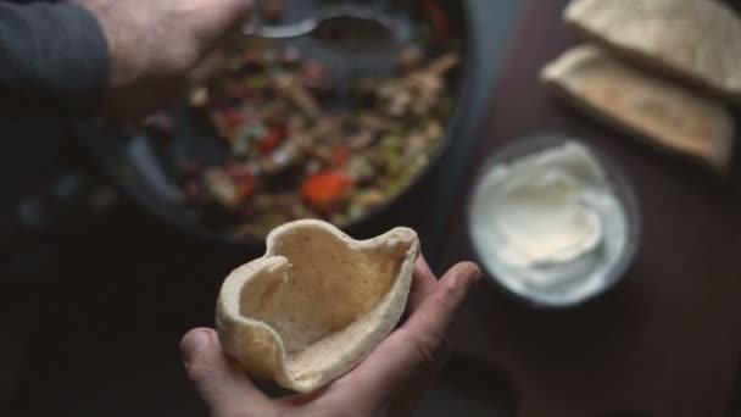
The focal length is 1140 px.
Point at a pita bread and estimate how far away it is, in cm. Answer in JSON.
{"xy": [316, 302], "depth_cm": 61.7}
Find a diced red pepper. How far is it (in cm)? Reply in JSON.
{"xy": [326, 189], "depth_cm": 86.8}
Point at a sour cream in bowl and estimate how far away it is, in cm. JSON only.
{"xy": [553, 221], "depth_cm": 83.7}
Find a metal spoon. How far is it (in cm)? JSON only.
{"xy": [335, 29], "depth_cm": 86.8}
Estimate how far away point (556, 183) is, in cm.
84.6
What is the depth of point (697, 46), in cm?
86.0
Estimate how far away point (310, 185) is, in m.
0.873
